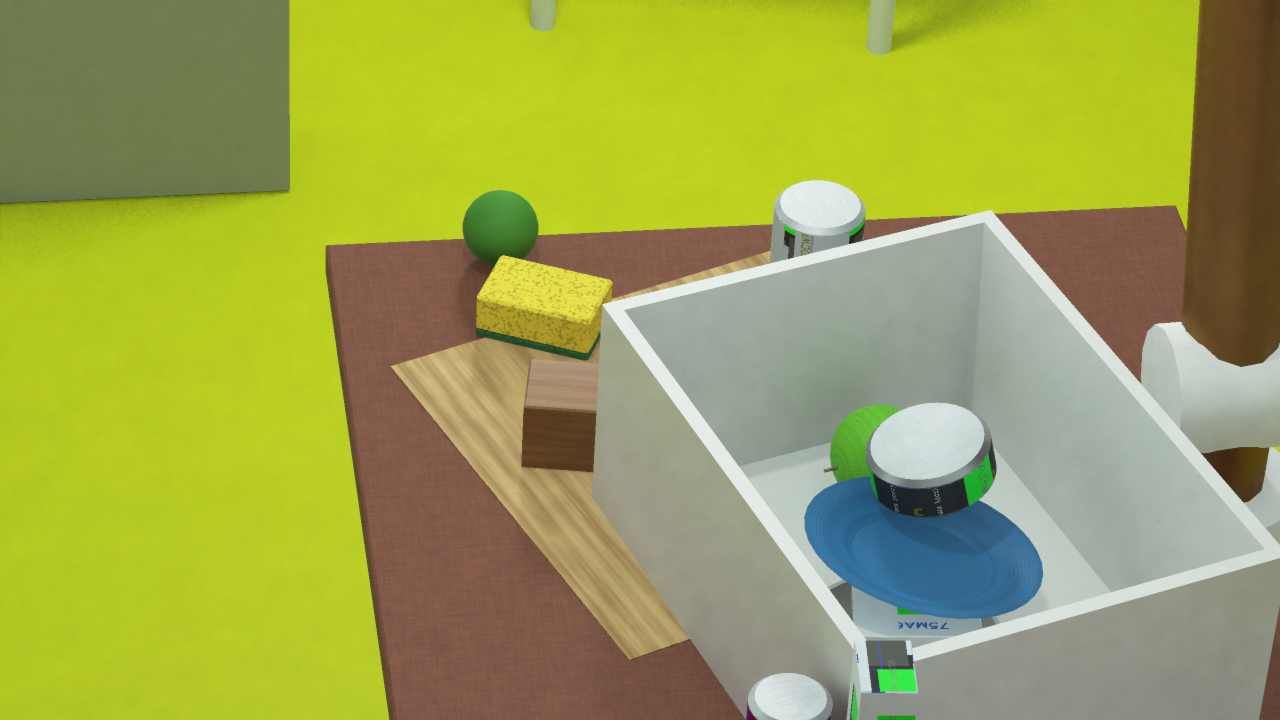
### How far is the plate at (924, 554) located from the block at (560, 415)? In m, please. Round it.
I get 0.3m.

### Compute the norm of the vector from the can at (931, 460) to the ball at (500, 226). In m, please. Round it.
About 0.5m, straight-line.

### How far off is the can at (931, 460) from whoever took this picture? In m, please. Round it.
It's about 2.9m away.

### I'd like the distance from the camera to the ball at (500, 226). In m, please. Round it.
Looks like 3.2m.

### If I drew a straight line from the point at (482, 285) to the point at (818, 521), how long would it be? In m, please. Round it.
Estimated: 0.5m.

### Is the plate at (924, 554) less than 1m out from the lens?
Nope

### So is the block at (560, 415) further from the camera than 6m, would you say?
Nope

### From this vantage point, how far off is the point at (788, 198)? In m, please. Round it.
Depth: 3.2m.

